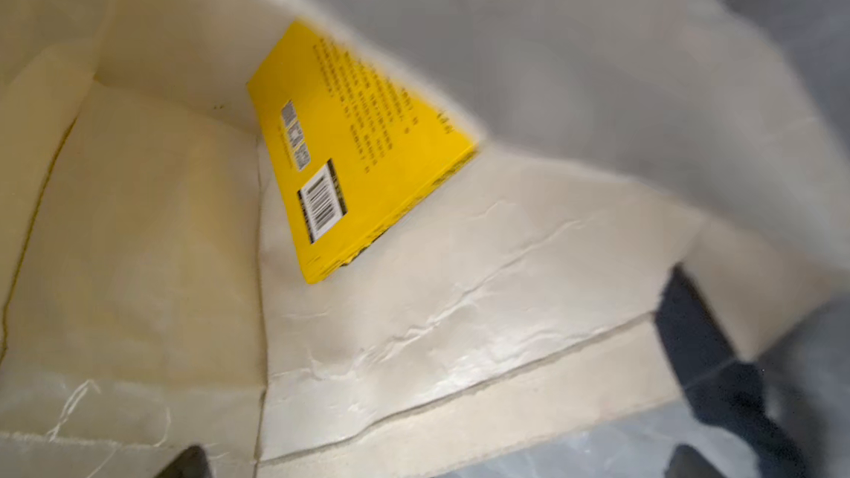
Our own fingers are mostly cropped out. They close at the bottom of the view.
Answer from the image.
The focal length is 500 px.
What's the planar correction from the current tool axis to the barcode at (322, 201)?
Shift 57 mm left and 39 mm down.

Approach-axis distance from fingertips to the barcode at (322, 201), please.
176 mm in the pointing direction.

